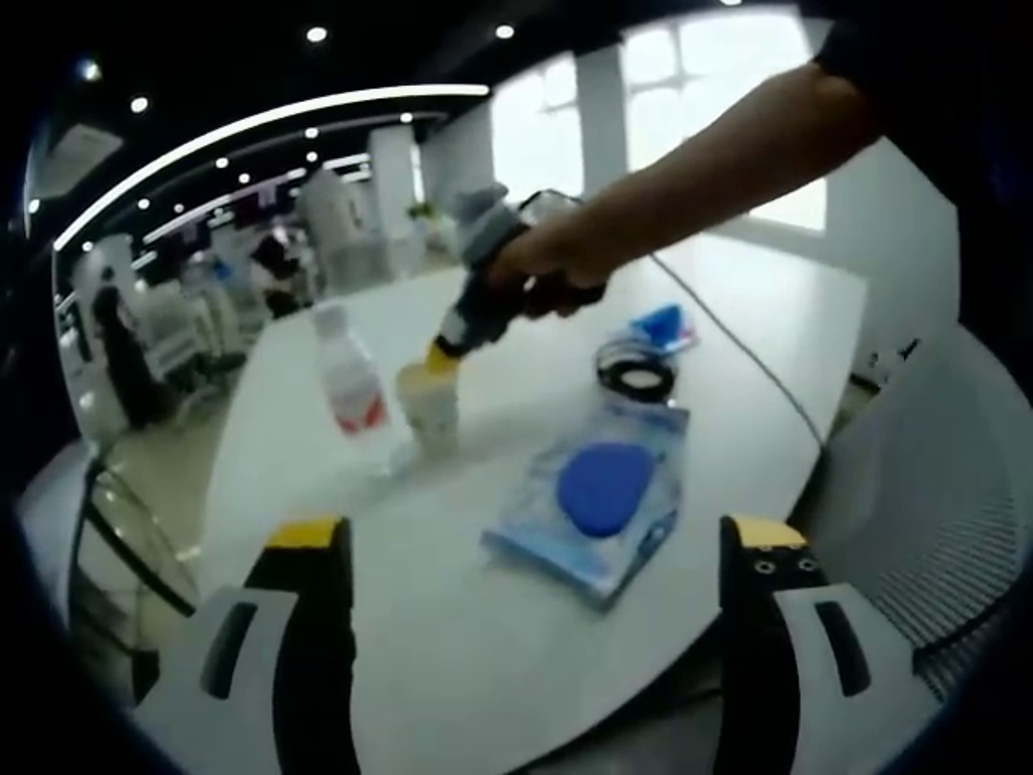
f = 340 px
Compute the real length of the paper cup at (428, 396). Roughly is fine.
9 cm
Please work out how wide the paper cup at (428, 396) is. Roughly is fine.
5 cm
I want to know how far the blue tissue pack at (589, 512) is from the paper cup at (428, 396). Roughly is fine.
17 cm
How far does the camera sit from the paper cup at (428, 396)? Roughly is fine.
30 cm
